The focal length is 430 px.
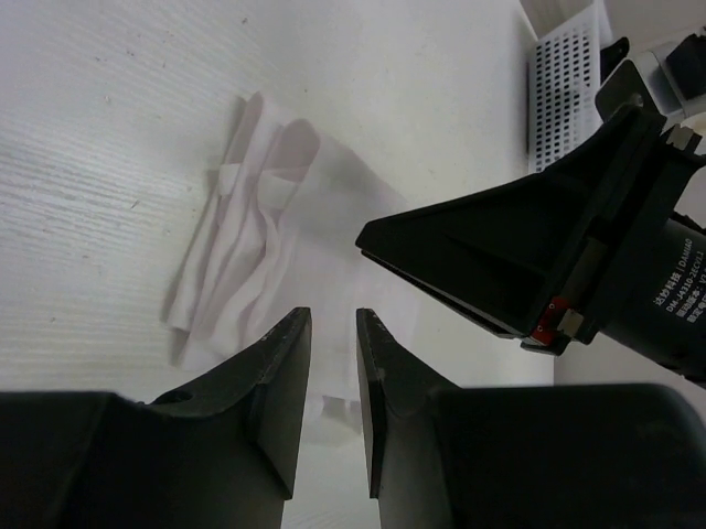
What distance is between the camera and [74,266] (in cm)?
17.1

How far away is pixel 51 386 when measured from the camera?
6.46 inches

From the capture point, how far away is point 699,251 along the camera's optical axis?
0.164 meters

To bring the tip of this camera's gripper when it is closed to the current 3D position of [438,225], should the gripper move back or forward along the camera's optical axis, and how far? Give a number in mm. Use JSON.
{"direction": "forward", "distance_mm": 36}

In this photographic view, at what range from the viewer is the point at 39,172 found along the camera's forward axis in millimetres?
163

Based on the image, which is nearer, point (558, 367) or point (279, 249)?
point (279, 249)

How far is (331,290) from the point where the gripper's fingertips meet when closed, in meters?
0.143

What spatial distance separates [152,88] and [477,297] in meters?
0.175

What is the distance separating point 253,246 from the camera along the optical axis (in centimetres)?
24.2

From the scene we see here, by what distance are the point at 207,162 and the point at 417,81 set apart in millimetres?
254

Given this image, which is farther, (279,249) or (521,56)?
(521,56)

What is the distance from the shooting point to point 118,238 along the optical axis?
0.185m

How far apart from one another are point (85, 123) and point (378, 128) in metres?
0.222

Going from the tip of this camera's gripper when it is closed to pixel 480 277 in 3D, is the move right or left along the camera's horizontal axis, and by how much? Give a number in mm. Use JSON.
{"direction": "right", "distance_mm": 61}

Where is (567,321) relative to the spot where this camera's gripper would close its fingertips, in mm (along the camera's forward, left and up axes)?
(11, -88, -2)

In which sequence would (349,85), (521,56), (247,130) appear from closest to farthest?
(247,130), (349,85), (521,56)

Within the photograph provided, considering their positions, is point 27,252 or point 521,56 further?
point 521,56

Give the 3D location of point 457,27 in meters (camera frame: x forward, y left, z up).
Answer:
(0.472, -0.125, 0.270)

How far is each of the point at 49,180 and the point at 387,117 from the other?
0.851 ft

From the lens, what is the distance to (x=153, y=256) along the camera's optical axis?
0.646 feet

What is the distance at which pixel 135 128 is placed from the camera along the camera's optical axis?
192 millimetres

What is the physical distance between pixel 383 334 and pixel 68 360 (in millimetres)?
133

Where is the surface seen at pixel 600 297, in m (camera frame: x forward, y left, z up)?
(0.159, -0.095, -0.010)

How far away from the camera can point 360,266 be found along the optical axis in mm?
318

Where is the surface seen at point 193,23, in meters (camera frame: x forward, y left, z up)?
(0.216, 0.077, 0.126)

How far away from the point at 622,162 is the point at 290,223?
0.569 feet

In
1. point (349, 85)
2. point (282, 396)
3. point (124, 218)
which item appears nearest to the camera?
point (282, 396)
